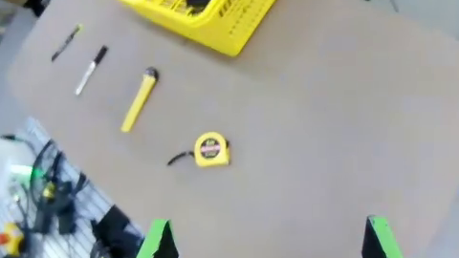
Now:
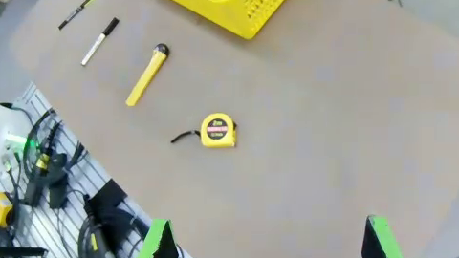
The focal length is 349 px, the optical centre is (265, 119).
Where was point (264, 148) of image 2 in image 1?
[257, 163]
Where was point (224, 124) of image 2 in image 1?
[216, 143]
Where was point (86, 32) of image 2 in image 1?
[77, 62]
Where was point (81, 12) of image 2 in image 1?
[71, 43]
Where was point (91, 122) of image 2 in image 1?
[89, 151]
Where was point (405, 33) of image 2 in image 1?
[390, 34]
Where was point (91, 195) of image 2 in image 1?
[98, 220]
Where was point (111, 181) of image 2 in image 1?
[114, 205]
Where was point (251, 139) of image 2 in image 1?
[244, 155]
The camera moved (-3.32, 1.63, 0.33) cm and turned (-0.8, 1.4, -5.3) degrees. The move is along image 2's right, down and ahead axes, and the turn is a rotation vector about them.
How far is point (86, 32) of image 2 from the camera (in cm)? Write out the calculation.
In image 1: (77, 62)
Lens distortion: too large to triangulate
Depth ≈ 77.3 cm
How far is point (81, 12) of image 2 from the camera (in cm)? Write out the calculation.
In image 1: (71, 43)
Lens distortion: too large to triangulate
Depth ≈ 80.5 cm
